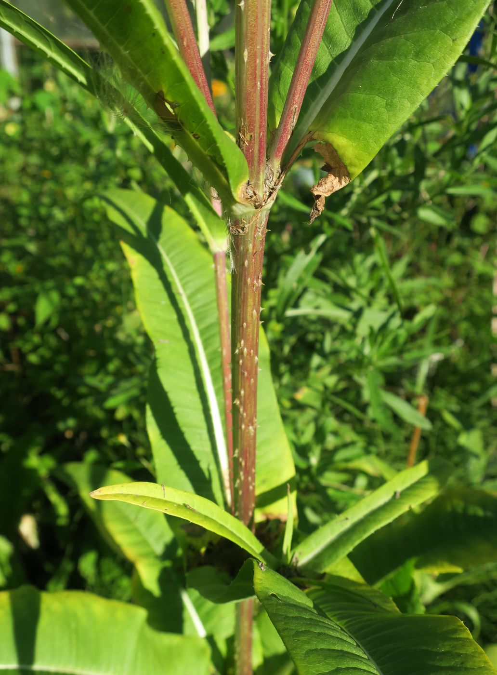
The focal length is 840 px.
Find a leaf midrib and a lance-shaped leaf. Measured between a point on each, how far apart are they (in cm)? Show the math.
Leaf midrib: pixel (202, 364), depth ≈ 56.3 cm
Lance-shaped leaf: pixel (184, 363), depth ≈ 56.0 cm
Offset across the image ≈ 1.2 cm
Depth offset = 56.3 - 56.0 = 0.3 cm
Total distance = √(offset across the image² + depth offset²) = √(1.2² + 0.3²) = 1.2 cm
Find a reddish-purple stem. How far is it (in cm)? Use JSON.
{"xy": [226, 359], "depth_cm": 47.8}
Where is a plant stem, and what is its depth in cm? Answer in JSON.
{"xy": [244, 357], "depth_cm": 42.2}
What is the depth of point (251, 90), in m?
0.373
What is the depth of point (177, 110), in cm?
35.9
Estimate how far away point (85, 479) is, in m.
0.690
